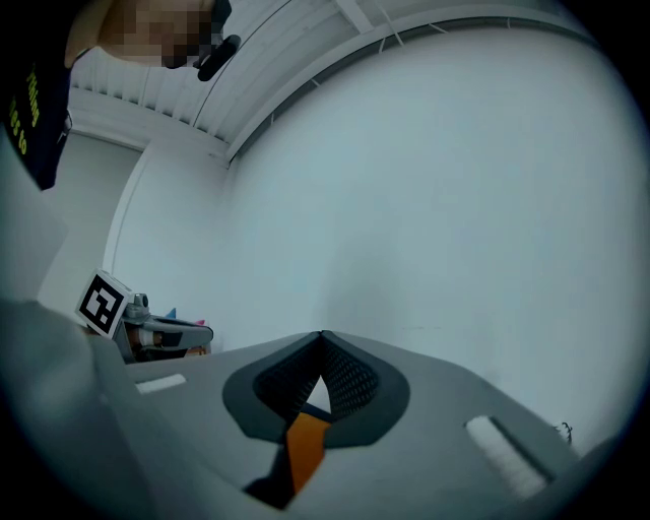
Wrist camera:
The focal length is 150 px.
Need depth of point (427, 206) from the camera.
Answer: Roughly 0.379 meters.
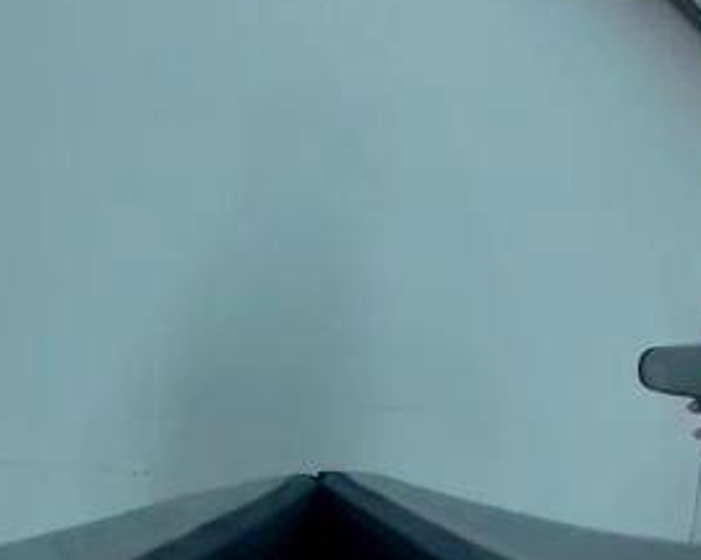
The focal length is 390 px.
Need depth of point (658, 61) from the camera.
Answer: Roughly 1.136 meters.
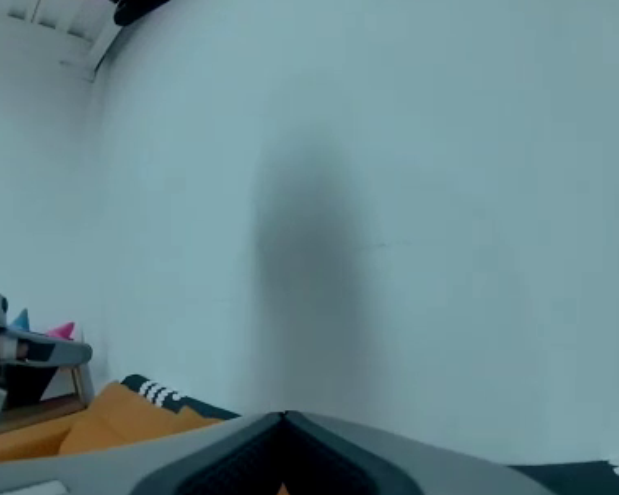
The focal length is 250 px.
Need depth of point (422, 131) from the camera.
Answer: Roughly 0.381 meters.
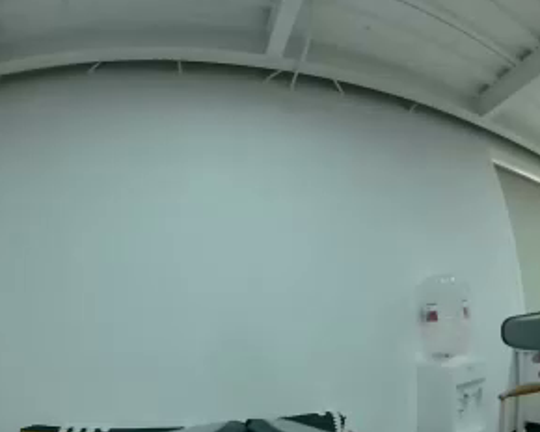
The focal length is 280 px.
Need depth of point (459, 77) from the camera.
Answer: Roughly 2.125 meters.
